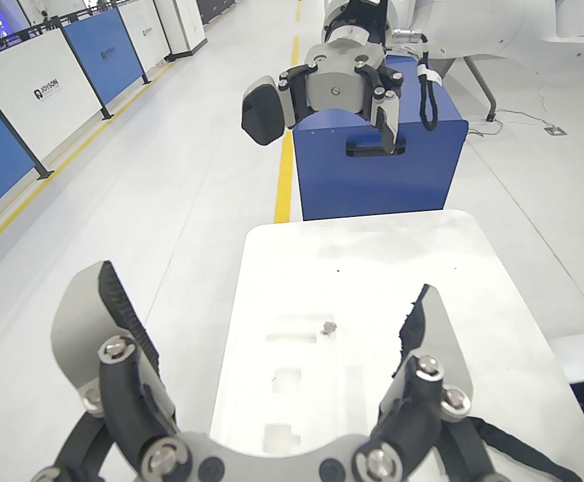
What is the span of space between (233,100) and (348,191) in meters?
3.095

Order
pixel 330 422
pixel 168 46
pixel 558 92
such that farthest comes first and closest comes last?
1. pixel 168 46
2. pixel 558 92
3. pixel 330 422

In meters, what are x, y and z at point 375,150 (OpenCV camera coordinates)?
(0.202, -0.218, 0.727)

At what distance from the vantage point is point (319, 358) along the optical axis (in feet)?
1.596

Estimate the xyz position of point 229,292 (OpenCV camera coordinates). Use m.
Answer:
(-0.320, 0.261, 1.432)

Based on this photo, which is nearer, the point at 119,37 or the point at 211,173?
the point at 211,173

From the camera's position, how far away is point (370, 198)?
2.705 feet

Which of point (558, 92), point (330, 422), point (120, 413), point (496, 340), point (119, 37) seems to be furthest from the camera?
point (119, 37)

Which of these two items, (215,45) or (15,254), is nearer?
(15,254)

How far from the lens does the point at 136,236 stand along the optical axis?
1.857 meters

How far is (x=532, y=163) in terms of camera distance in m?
1.909

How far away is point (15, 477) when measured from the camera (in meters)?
0.870

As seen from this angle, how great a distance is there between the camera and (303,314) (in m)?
0.557

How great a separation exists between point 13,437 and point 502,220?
2579 mm

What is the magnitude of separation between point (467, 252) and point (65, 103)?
417.2 cm

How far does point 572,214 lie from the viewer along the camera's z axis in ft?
5.107

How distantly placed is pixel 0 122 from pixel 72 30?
1614mm

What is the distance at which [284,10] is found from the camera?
6190 mm

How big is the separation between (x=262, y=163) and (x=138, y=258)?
3.879 feet

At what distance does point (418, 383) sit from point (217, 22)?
810.4 cm

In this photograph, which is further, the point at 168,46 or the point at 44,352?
the point at 168,46

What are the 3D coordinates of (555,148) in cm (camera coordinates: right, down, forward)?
(180.4, -63.4, 200.1)

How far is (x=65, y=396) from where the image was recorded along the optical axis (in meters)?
1.106
